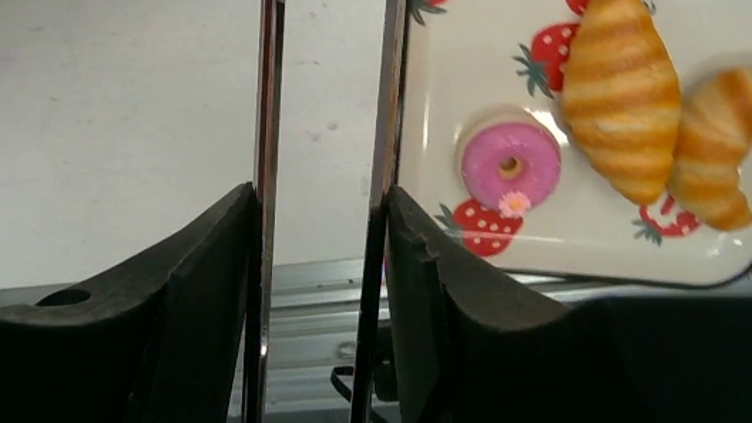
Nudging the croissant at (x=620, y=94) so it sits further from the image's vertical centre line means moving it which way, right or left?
right
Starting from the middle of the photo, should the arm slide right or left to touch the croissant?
right
